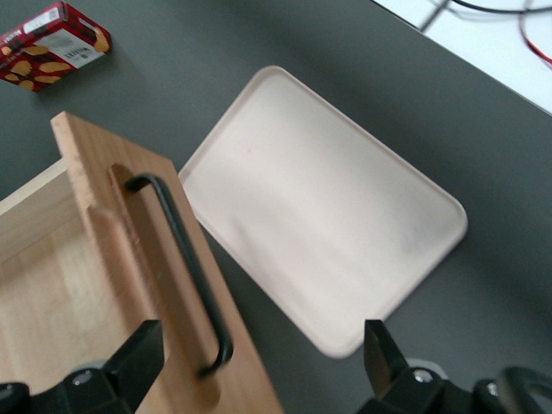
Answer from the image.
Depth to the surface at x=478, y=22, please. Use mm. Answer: ~468 millimetres.
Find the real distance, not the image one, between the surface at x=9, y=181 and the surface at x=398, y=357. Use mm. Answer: ~857 millimetres.
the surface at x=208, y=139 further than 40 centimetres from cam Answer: Yes.
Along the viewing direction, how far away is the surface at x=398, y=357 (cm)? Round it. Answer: ~11 centimetres.
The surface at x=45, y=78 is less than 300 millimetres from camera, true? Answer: No.
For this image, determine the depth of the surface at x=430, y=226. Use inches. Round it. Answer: ~18 inches.
